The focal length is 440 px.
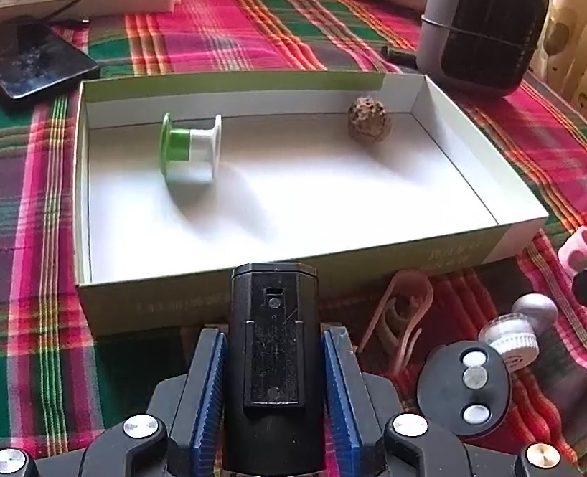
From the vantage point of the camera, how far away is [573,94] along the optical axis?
838 mm

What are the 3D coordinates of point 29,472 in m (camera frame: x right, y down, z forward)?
(-0.046, 0.042, 0.059)

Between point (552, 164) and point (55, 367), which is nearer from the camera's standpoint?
point (55, 367)

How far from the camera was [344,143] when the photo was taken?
0.284 meters

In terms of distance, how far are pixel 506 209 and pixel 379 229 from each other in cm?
8.8

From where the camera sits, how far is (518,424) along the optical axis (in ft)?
0.572

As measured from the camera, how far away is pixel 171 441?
0.074 m

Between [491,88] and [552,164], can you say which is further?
[491,88]

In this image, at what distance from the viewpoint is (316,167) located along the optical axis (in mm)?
262

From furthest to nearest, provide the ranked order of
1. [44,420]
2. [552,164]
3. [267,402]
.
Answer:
[552,164] > [44,420] > [267,402]

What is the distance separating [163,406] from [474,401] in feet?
0.427

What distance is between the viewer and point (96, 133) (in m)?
0.246

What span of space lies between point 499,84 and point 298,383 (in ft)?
1.245

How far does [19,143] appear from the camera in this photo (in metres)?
0.231

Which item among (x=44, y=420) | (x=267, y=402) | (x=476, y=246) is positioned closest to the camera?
(x=267, y=402)

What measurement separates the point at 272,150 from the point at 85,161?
111mm

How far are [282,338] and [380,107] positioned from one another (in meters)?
0.210

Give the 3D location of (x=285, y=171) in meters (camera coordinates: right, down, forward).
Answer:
(-0.005, -0.039, 0.254)

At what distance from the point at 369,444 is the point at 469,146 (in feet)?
0.813

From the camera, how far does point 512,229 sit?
21.7cm

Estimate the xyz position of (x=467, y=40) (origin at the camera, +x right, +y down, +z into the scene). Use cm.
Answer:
(15.4, -17.2, 33.9)

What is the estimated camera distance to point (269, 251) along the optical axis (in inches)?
8.40

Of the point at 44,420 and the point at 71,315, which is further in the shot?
the point at 71,315
